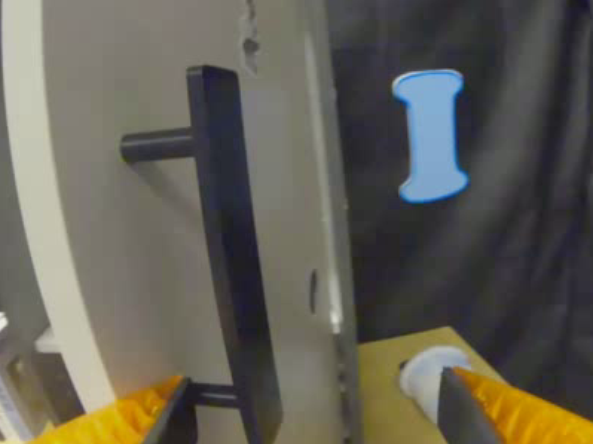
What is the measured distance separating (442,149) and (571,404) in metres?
0.816

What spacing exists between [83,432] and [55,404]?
1.652 feet

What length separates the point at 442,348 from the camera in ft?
2.395

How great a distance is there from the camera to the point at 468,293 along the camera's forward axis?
0.987 metres

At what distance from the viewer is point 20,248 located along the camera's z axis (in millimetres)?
495

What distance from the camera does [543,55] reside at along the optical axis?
861mm

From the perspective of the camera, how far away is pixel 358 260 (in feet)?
3.107

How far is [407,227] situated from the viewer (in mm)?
944

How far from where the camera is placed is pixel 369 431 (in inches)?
26.66

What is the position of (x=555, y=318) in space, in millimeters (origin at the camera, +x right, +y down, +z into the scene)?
(615, 275, 1033)

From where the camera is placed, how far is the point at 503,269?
0.981m

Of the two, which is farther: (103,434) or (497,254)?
(497,254)

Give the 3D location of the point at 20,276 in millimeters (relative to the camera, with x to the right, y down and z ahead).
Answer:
(-312, 76, 487)

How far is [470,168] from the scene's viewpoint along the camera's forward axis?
3.049ft

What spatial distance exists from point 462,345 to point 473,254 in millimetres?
216

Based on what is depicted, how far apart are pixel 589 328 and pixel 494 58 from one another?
732 mm

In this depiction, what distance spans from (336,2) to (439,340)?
786mm

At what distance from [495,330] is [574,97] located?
0.621m

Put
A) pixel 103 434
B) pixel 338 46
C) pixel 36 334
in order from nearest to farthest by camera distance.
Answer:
pixel 103 434
pixel 36 334
pixel 338 46

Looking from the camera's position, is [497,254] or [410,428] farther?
[497,254]

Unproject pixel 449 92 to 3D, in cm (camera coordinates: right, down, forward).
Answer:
(29.6, -28.5, 87.9)

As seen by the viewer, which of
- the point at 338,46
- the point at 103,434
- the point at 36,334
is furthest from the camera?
the point at 338,46
